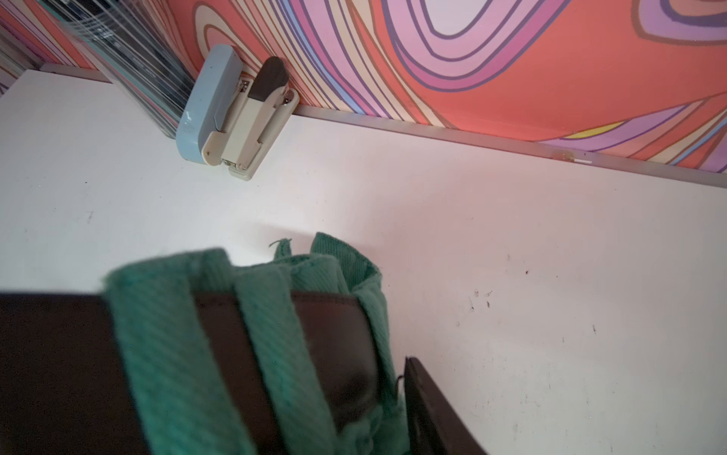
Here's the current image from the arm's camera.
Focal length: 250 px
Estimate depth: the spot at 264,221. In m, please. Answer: 0.320
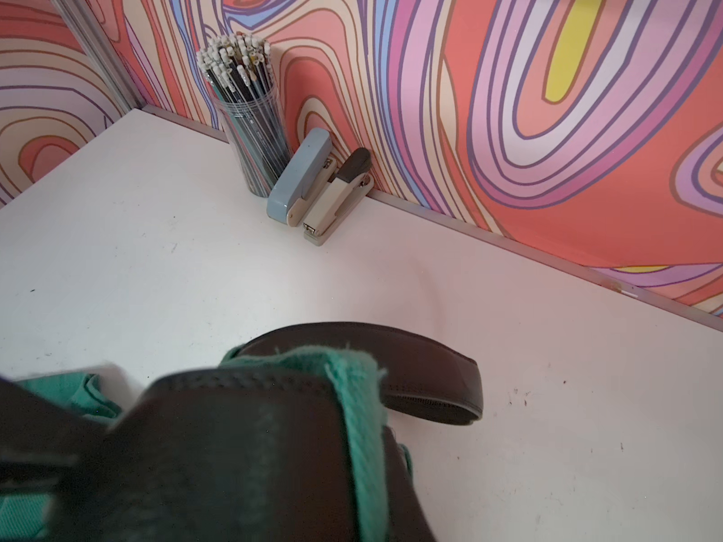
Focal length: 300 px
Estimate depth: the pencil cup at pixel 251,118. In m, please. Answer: 0.390
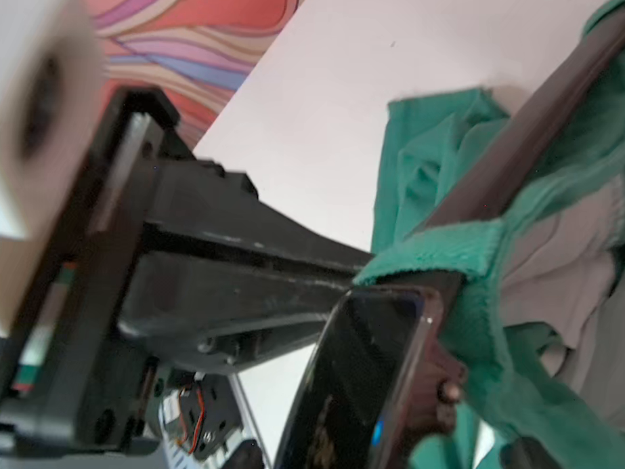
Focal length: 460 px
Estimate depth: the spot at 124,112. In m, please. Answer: 0.158
